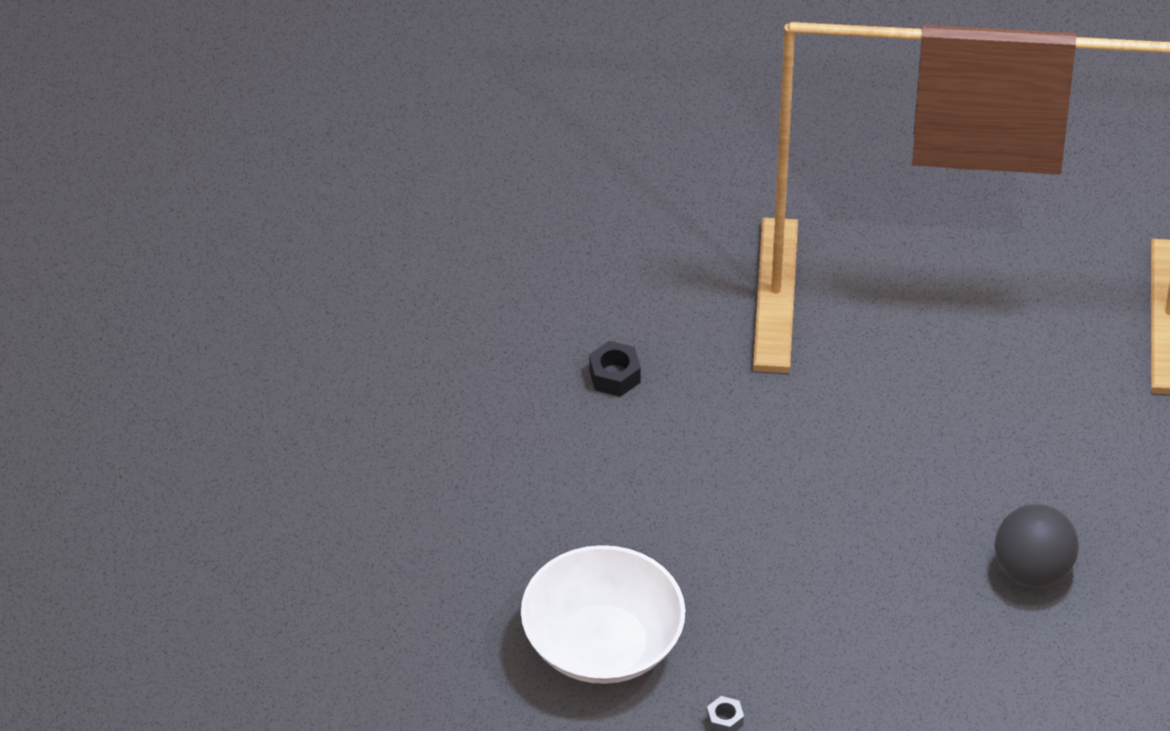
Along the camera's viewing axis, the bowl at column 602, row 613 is 4.06 m out.
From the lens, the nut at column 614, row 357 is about 4.21 m away.
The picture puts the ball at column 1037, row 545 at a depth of 4.03 m.
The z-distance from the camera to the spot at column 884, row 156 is 4.37 m.
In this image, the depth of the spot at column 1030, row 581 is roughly 4.05 m.
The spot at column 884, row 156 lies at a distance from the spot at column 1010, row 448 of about 0.33 m.
